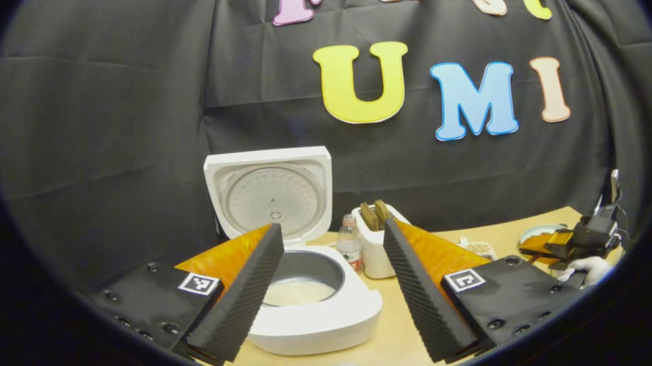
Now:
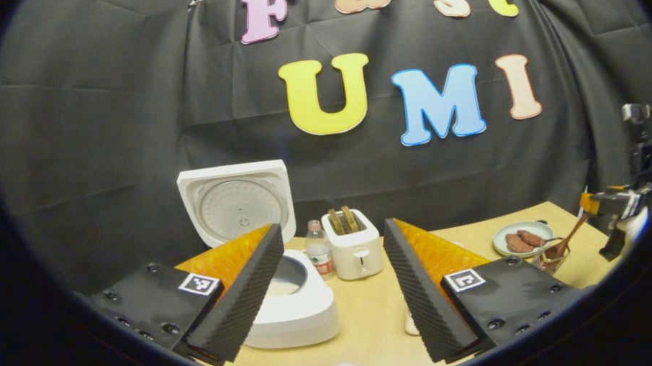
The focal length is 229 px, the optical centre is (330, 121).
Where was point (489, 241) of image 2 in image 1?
[515, 243]
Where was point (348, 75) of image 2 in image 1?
[386, 64]
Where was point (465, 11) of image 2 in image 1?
[502, 9]
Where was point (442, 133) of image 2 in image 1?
[476, 130]
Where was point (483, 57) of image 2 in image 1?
[518, 56]
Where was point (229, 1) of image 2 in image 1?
out of view
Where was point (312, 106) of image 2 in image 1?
[347, 93]
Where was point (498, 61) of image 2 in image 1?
[532, 62]
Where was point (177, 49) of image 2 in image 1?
[203, 29]
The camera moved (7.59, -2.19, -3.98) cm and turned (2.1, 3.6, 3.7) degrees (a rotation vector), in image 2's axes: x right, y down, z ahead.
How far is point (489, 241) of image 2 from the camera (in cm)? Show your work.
In image 1: (515, 243)
Lens distortion: too large to triangulate
Depth by eye ~ 52.2 cm
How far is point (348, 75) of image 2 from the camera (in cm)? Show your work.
In image 1: (386, 64)
Lens distortion: too large to triangulate
Depth by eye ~ 88.9 cm
